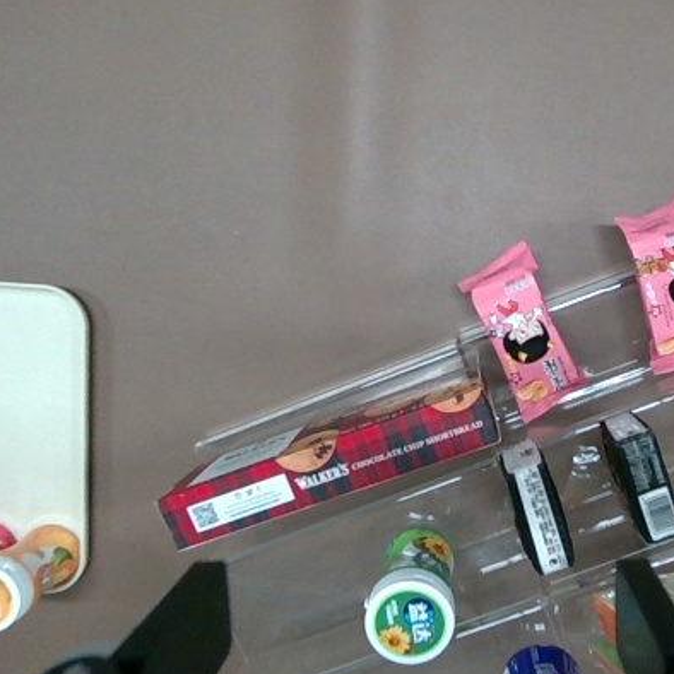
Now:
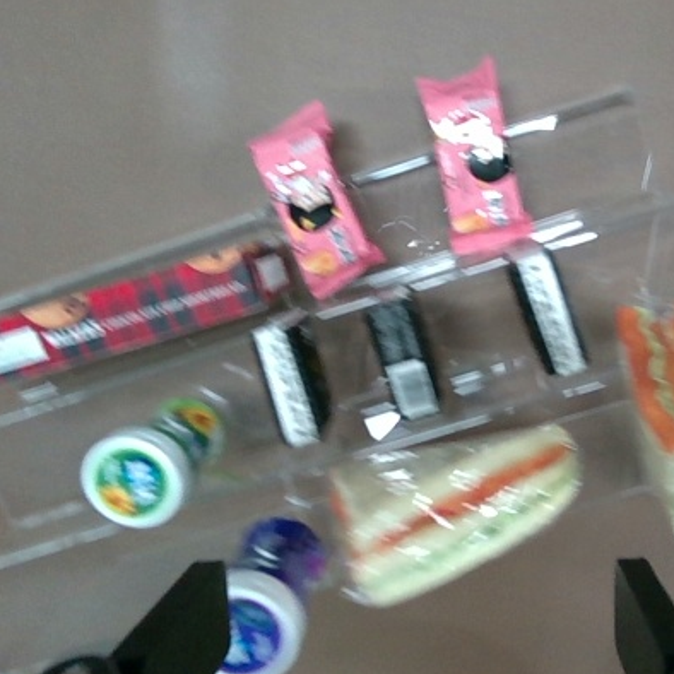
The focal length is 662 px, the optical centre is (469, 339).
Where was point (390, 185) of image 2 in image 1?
[581, 309]
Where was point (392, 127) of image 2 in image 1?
[573, 254]
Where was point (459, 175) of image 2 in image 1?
[662, 303]
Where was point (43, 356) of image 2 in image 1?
[291, 497]
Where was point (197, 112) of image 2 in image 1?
[393, 252]
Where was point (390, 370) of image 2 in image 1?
[640, 498]
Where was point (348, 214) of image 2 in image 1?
[559, 345]
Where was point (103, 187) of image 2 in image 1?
[305, 325]
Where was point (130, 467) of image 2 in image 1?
[411, 609]
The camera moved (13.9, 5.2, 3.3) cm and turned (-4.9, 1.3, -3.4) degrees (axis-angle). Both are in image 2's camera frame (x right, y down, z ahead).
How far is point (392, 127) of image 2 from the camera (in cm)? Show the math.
Match in image 1: (573, 254)
Lens distortion: small
Corrected for the turn = (573, 254) rotated by (4.9, -1.3, 3.4) degrees = (566, 202)
Disparity in x = 566 − 392 = 174 px
Pixels from centre = 566 − 469 = 97 px
Depth = (focal length × move right − pixels from centre × move ahead) ÷ disparity = (662 × 13.9 − 97 × 3.3) ÷ 174 = (9201.8 − 320.1) ÷ 174 = 8881.7 ÷ 174 = 51.0 cm
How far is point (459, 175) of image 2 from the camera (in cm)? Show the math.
Match in image 1: (662, 303)
Lens distortion: small
Corrected for the turn = (662, 303) rotated by (4.9, -1.3, 3.4) degrees = (651, 257)
Disparity in x = 651 − 459 = 192 px
Pixels from centre = 651 − 469 = 182 px
Depth = (focal length × move right − pixels from centre × move ahead) ÷ disparity = (662 × 13.9 − 182 × 3.3) ÷ 192 = (9201.8 − 600.6) ÷ 192 = 8601.2 ÷ 192 = 44.8 cm
